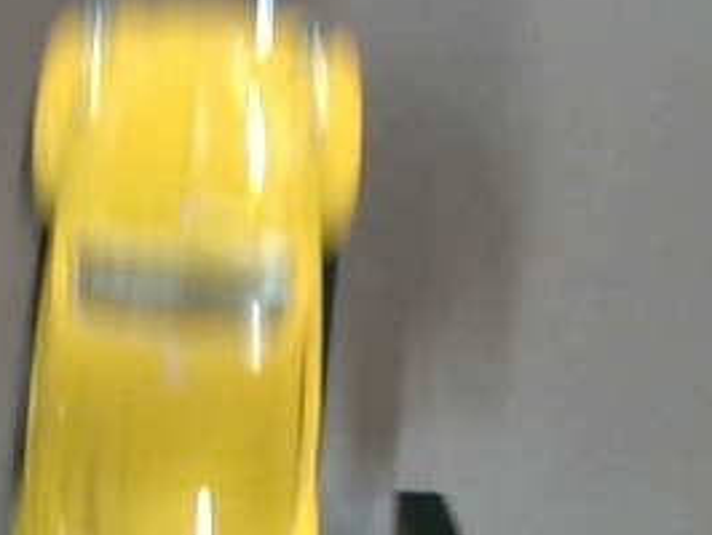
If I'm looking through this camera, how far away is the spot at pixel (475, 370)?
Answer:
17.2 cm
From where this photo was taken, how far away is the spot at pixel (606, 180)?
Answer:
16.9 cm
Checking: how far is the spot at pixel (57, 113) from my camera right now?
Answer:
13.5 cm
